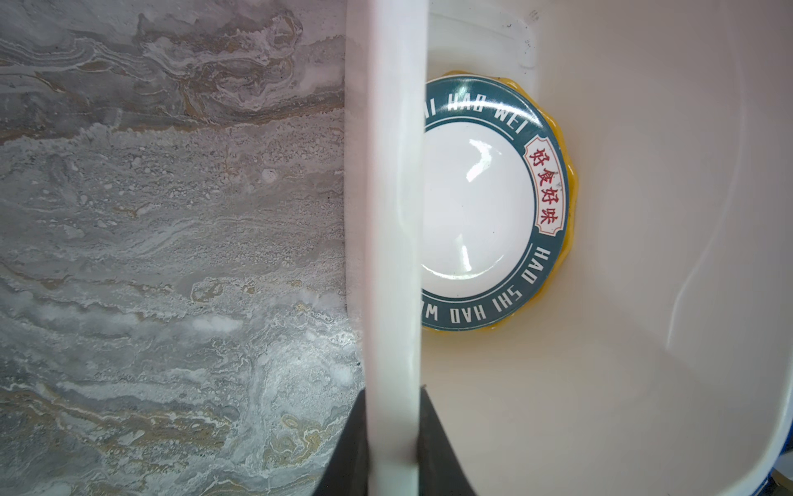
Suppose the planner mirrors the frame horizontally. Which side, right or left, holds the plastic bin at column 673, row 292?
left
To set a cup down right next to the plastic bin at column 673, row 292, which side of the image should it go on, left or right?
right
